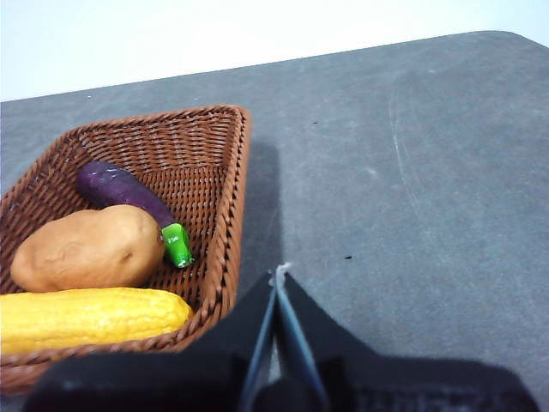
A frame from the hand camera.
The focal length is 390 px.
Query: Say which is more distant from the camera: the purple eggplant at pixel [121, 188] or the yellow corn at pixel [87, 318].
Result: the purple eggplant
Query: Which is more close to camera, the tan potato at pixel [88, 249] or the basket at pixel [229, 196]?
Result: the tan potato
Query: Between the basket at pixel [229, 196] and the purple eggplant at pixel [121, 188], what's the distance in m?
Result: 0.099 meters
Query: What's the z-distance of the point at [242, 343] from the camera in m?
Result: 0.082 meters
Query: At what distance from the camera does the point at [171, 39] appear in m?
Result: 0.667 meters
